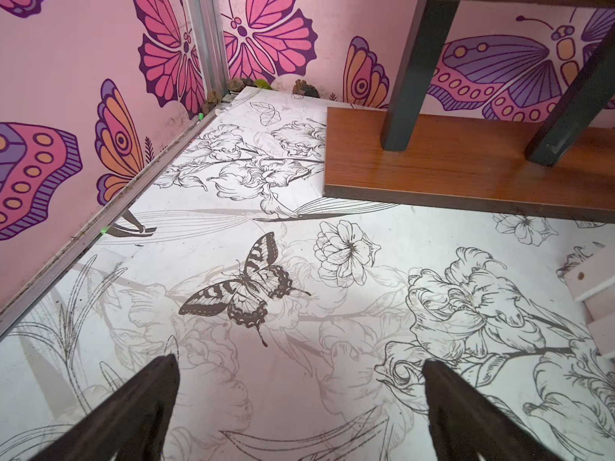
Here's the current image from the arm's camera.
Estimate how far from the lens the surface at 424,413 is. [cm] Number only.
15.0
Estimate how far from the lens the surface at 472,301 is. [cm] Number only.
19.5
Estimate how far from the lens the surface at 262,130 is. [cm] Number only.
32.4
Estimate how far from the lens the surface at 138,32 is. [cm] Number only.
28.8
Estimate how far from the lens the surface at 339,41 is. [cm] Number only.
35.9
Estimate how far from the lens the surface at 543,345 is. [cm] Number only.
17.8
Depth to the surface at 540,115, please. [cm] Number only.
36.2
